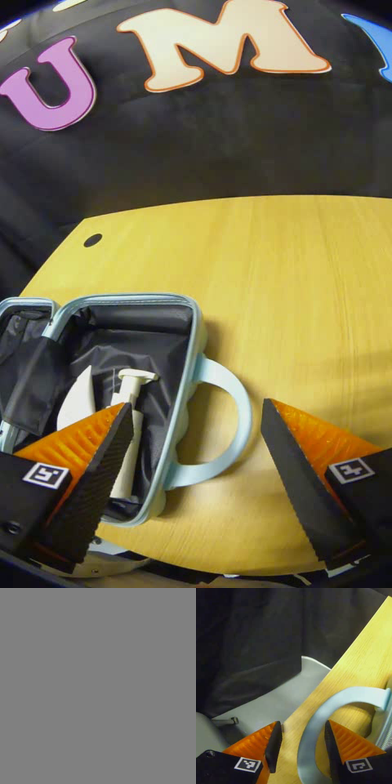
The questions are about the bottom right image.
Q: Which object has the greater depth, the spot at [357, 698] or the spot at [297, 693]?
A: spot at [297, 693]
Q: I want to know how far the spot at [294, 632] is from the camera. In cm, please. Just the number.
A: 65.6
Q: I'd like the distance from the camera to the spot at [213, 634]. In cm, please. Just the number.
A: 39.8
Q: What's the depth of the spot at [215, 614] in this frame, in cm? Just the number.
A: 34.4
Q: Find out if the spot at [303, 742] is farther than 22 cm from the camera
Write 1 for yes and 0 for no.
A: 0
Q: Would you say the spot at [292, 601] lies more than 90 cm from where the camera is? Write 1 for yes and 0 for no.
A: 0
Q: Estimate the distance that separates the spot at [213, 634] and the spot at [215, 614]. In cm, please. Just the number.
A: 7.9
